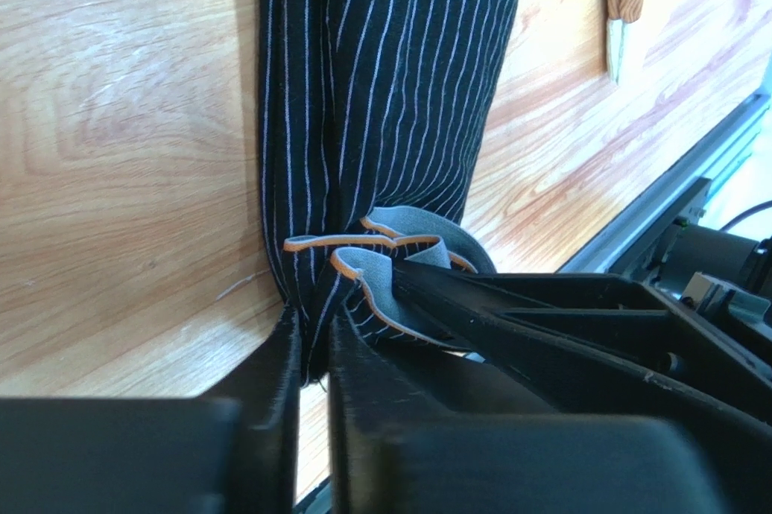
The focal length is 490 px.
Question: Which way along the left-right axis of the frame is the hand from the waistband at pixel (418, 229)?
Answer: left

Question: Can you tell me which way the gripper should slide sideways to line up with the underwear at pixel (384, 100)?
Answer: right

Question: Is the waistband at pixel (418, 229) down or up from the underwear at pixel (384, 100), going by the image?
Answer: down

